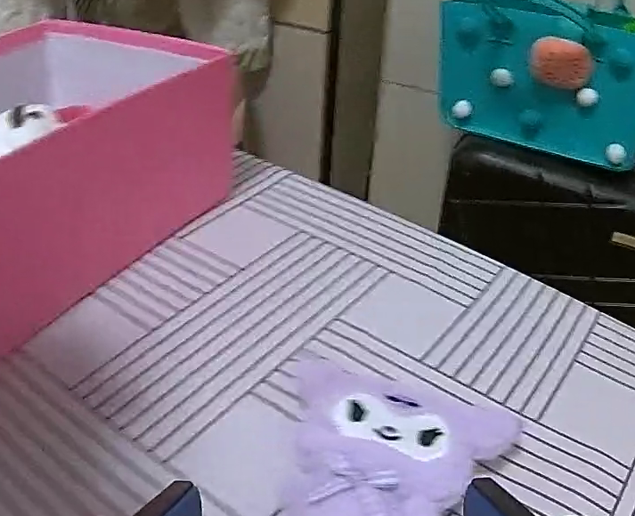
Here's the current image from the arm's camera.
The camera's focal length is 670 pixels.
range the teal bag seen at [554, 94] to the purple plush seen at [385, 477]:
28 inches
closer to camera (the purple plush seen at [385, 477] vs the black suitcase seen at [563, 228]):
The purple plush
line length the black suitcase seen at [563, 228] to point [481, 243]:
5 inches
